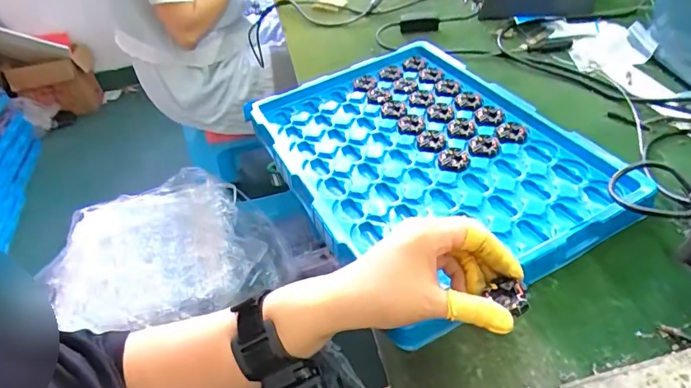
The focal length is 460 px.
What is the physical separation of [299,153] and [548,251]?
0.932ft

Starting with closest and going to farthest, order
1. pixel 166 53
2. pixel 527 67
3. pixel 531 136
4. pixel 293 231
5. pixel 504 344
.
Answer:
1. pixel 504 344
2. pixel 531 136
3. pixel 527 67
4. pixel 166 53
5. pixel 293 231

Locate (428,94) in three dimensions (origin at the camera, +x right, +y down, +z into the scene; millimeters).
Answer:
(104, -124, 576)

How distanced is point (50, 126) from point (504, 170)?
2537 mm

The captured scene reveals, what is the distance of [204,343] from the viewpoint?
0.332 metres

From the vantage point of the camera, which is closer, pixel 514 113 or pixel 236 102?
pixel 514 113

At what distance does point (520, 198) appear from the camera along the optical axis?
1.418 feet

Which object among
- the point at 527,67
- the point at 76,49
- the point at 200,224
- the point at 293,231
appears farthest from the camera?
the point at 76,49

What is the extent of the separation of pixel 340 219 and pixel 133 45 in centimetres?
88.4

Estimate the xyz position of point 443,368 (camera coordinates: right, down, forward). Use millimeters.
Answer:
(72, 129, 339)

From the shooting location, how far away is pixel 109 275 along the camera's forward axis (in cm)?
83.7

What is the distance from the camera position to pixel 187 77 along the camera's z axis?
3.491 feet

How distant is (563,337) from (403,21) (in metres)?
0.531

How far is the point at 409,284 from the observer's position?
297mm

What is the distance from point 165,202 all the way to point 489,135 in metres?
0.717

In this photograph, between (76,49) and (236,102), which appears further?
(76,49)

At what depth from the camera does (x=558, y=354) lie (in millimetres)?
331

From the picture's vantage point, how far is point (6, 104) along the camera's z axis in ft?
6.806

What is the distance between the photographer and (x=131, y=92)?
2.500 meters

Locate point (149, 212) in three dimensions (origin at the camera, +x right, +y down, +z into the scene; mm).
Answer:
(-406, 38, 954)

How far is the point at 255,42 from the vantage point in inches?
43.78

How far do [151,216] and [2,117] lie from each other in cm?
158.0

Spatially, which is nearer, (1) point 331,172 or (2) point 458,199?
(2) point 458,199
